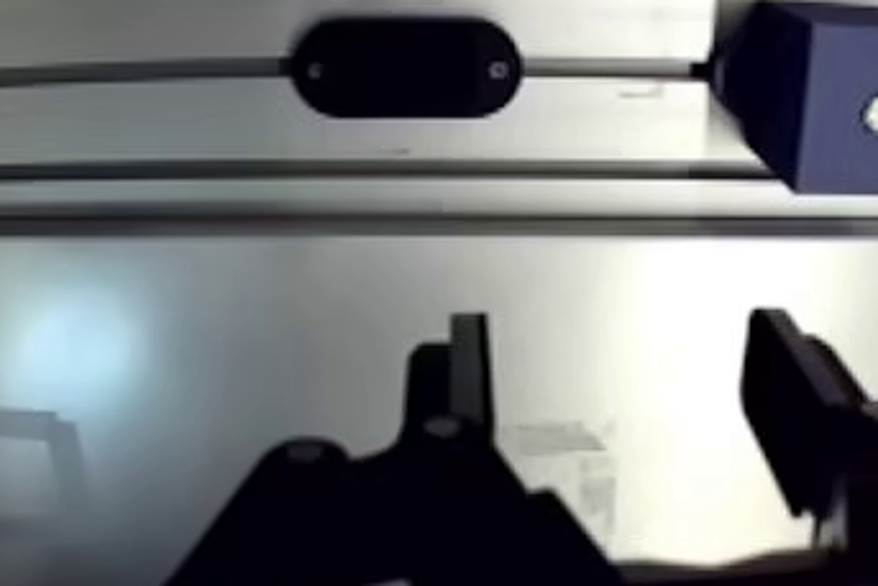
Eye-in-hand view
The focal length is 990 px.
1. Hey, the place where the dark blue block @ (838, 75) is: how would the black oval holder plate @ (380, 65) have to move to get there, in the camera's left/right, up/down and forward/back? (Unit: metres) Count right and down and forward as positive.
+0.192, +0.010, -0.053
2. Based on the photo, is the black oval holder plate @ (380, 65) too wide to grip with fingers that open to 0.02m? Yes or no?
yes
